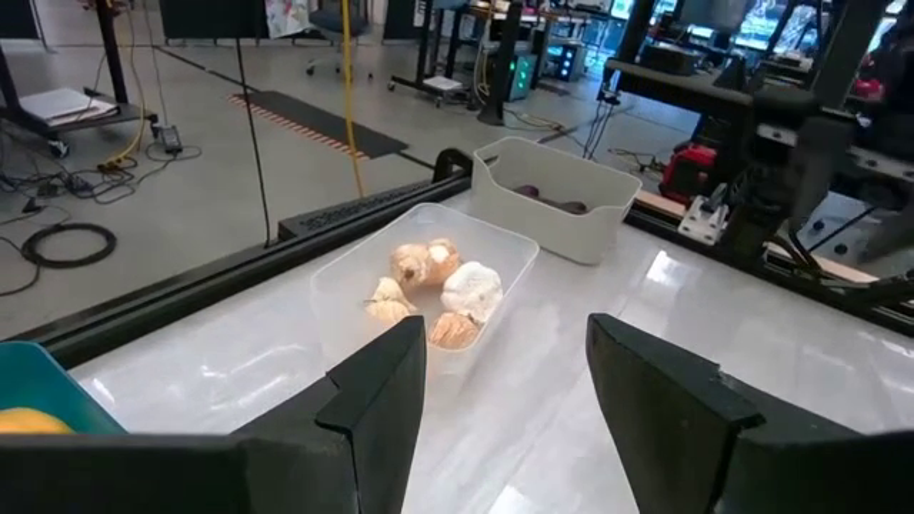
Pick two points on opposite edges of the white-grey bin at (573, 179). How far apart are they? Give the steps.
Real size ≈ 18.5 cm
Edges: (474, 163), (618, 225)
Size in pixels = √((618 - 474)² + (225 - 163)²) = 157 px
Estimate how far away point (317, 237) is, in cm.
47.5
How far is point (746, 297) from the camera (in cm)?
55.3
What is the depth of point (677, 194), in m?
3.12
